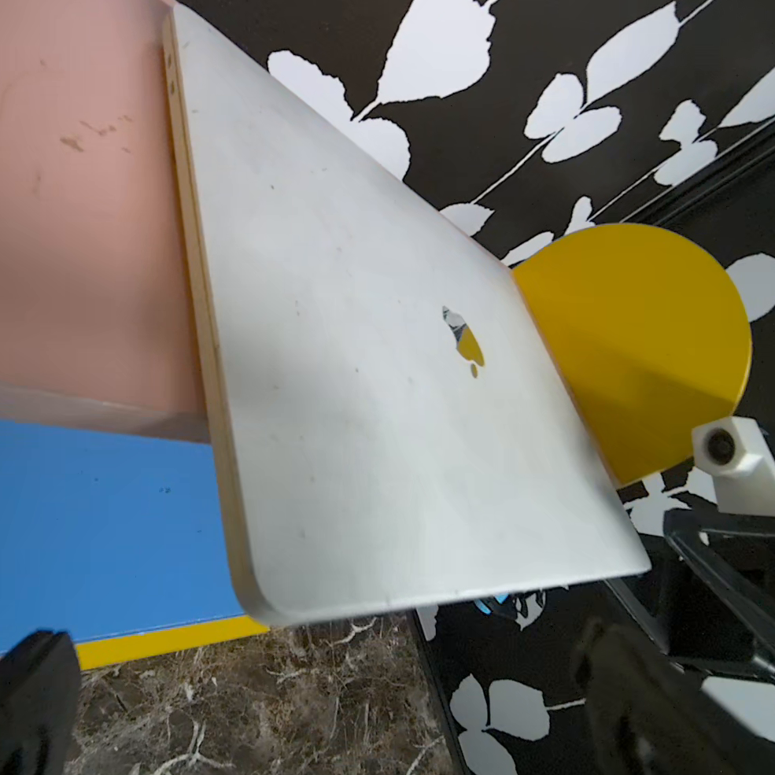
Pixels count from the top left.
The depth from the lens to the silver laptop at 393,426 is 16.8cm.
